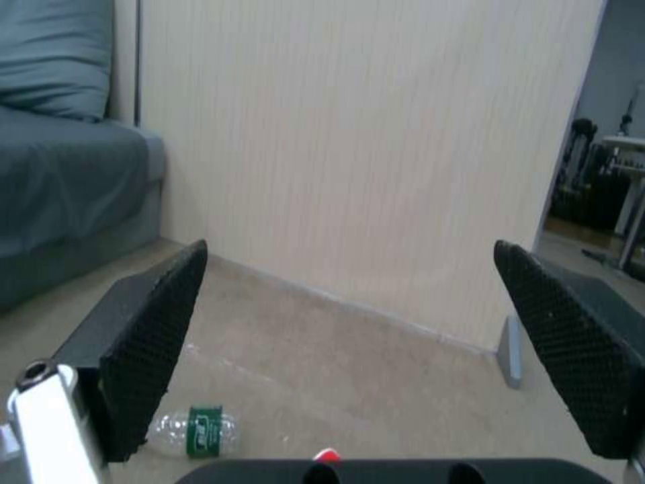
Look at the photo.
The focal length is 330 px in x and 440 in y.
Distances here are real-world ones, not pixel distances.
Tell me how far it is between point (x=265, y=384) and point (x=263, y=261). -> 20.0 in.
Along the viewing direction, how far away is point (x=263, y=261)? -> 47.3 in.
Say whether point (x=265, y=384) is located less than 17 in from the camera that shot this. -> No.
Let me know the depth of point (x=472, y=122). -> 37.2 in.
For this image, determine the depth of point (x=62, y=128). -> 34.3 in.
